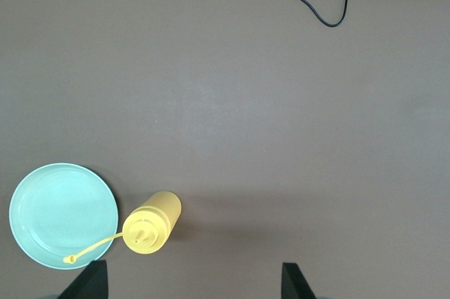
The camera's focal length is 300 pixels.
**Question:** What's the horizontal offset of the yellow squeeze bottle @ [151, 222] from the tool tip in this view?
**Answer:** 7.4cm to the left.

**Question:** How much reach is still needed along the approach axis to get level with the yellow squeeze bottle @ [151, 222]?
**Answer:** 23.1cm.

